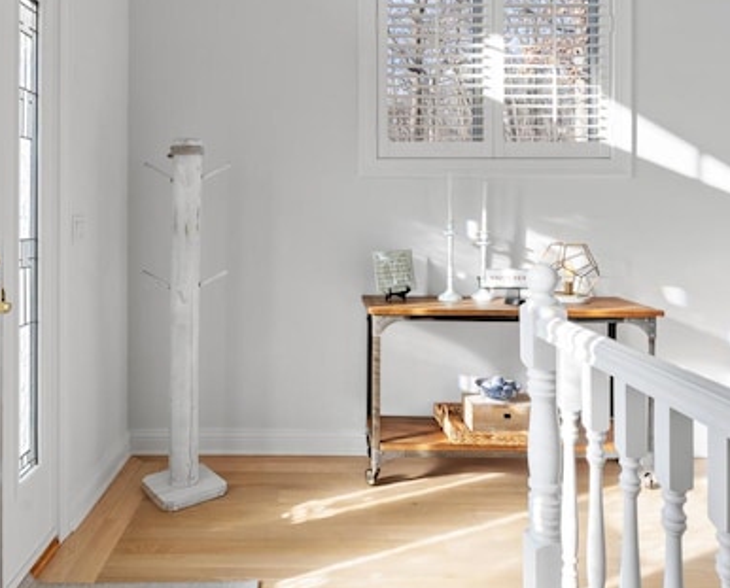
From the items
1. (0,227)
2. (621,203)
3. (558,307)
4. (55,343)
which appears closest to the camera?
(558,307)

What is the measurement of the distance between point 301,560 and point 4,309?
1170mm

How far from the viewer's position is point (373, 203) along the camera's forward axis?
330 centimetres

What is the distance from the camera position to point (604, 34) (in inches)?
125

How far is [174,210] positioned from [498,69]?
157 cm

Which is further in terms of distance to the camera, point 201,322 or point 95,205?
point 201,322

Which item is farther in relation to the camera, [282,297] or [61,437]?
[282,297]

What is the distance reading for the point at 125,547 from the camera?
2.54 metres

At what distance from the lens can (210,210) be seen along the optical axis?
3.35 meters

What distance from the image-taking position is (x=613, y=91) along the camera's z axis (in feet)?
10.5

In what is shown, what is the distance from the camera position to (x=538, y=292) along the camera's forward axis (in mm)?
1775

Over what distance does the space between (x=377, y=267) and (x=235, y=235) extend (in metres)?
0.69

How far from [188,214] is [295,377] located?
98 cm

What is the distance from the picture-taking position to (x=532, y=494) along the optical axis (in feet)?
6.00

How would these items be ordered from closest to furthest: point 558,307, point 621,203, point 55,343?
point 558,307
point 55,343
point 621,203

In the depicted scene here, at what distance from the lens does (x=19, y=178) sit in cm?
225

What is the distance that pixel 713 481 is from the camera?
91 cm

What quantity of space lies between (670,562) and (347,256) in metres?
2.40

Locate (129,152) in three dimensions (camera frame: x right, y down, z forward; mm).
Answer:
(-1054, -647, 3330)

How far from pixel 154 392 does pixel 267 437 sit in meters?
0.55

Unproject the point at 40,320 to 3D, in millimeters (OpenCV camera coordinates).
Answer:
(-1030, 75, 2448)

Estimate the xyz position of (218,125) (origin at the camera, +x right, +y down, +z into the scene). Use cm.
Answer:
(-66, -77, 329)
